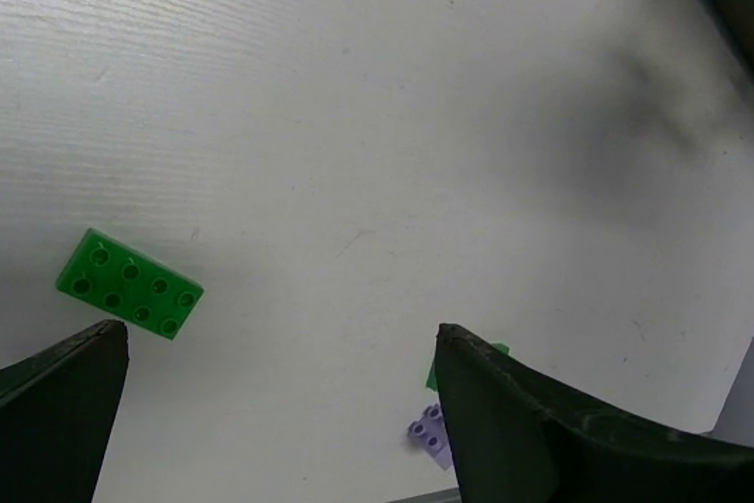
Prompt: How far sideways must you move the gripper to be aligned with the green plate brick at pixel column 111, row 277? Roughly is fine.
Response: My estimate is 83 millimeters left.

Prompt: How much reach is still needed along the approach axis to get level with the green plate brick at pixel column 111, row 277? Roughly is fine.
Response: Approximately 83 millimeters.

